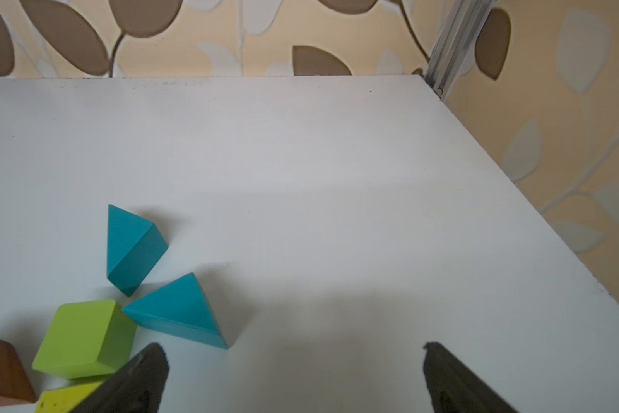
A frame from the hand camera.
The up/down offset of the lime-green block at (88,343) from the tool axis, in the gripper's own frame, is 31 mm down.
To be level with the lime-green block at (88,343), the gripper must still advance 30 mm.
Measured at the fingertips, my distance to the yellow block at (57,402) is 133 mm.
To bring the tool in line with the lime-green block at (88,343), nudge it left.
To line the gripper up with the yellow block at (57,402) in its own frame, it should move 121 mm left and 54 mm down.
